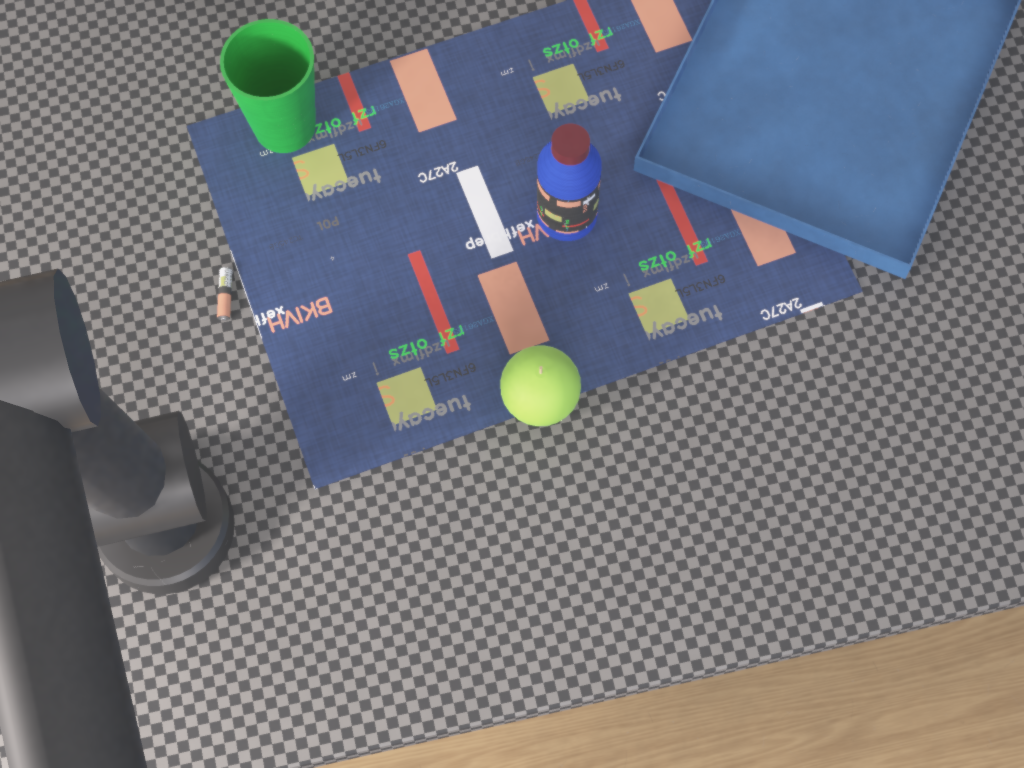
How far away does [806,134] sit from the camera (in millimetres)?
1433

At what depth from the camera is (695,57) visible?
1.46 m

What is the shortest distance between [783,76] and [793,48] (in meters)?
0.03

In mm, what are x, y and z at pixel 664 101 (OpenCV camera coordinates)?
(130, -241, 1423)

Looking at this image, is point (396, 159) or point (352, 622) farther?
point (396, 159)

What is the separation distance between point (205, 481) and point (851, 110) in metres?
0.63

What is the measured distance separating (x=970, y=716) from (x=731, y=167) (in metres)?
0.94

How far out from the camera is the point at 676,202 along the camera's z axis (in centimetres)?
141.4

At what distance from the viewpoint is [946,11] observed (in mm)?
1476

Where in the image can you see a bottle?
[568,184]

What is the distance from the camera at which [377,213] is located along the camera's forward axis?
1.41m

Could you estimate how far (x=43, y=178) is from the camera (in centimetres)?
143.0

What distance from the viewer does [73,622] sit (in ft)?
2.59

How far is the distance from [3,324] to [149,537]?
446mm

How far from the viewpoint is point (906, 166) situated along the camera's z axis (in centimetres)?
142.1

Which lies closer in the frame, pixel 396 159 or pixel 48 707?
pixel 48 707

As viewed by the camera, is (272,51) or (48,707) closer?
(48,707)

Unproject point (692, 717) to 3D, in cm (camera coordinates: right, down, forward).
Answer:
(22.1, 40.9, 204.6)
